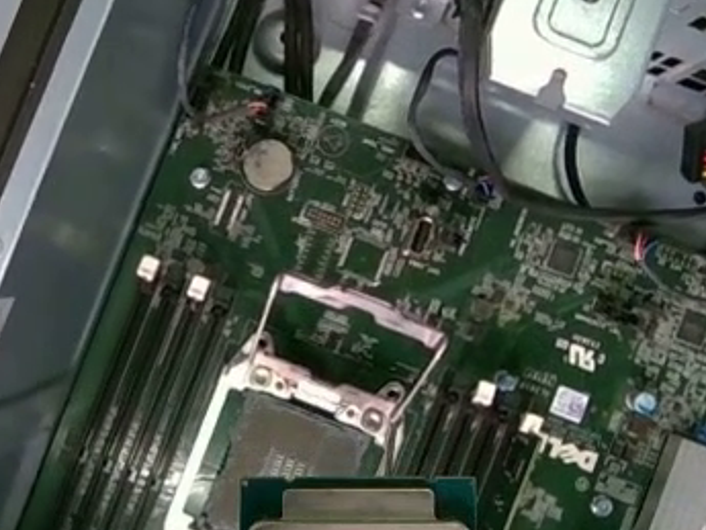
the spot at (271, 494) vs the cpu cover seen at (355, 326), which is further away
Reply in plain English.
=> The cpu cover seen at (355, 326) lies farther out.
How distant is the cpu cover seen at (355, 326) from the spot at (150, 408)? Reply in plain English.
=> Somewhere around 8.7 cm.
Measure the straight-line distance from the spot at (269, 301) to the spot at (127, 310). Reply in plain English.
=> About 5.6 cm apart.
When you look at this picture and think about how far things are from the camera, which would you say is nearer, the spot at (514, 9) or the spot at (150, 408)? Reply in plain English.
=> The spot at (514, 9) is closer to the camera.
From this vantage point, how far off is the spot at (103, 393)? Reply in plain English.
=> Maybe 31.4 cm.
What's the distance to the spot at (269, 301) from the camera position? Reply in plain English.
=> It's 32.1 cm away.
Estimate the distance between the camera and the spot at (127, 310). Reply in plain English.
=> Close to 31.6 cm.
